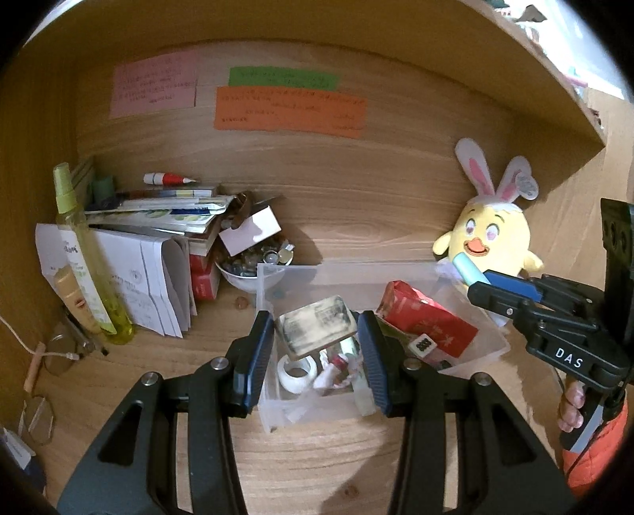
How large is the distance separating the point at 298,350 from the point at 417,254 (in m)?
0.400

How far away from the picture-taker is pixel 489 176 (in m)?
0.329

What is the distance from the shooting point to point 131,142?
0.828 ft

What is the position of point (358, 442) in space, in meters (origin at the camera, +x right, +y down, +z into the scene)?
(0.039, 0.177, 0.178)

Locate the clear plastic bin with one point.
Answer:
(495, 345)

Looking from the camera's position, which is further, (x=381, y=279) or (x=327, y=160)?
(x=327, y=160)

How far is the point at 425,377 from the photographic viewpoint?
6.9cm

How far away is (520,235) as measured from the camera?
28.4 cm

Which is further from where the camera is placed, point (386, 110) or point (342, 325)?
point (386, 110)

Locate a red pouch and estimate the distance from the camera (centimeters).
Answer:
(428, 321), 27.9 centimeters

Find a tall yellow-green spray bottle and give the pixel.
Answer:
[85,258]

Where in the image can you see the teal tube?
[466, 267]

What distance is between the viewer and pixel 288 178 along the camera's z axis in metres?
0.337

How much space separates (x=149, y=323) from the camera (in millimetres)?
238

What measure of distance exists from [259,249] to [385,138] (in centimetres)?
24.5

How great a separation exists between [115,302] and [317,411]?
25.4cm

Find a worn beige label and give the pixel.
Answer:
(315, 327)

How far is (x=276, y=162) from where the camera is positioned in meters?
0.322

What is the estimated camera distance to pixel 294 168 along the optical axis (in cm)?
33.1

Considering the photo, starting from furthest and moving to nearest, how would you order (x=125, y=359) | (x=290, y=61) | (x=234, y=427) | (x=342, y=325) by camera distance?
(x=290, y=61) → (x=125, y=359) → (x=234, y=427) → (x=342, y=325)

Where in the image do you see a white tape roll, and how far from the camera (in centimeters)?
[297,370], 22.0 centimeters

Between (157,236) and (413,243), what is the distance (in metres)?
0.413

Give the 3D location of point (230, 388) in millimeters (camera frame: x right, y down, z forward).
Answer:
(-29, 45, 70)
